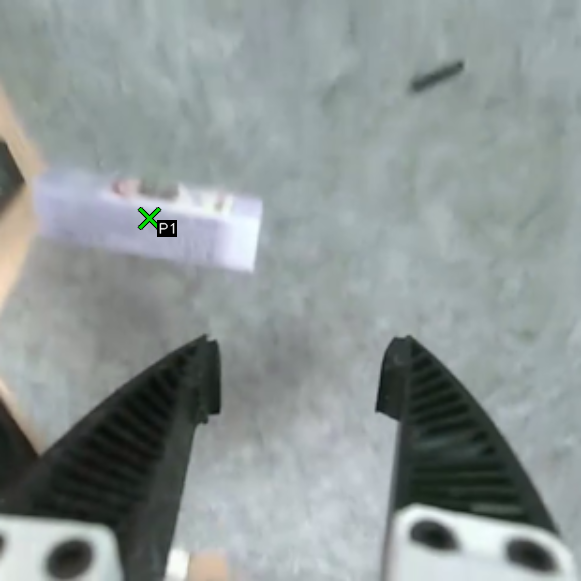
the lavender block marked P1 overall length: 0.063 metres.
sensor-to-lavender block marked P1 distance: 0.155 metres.
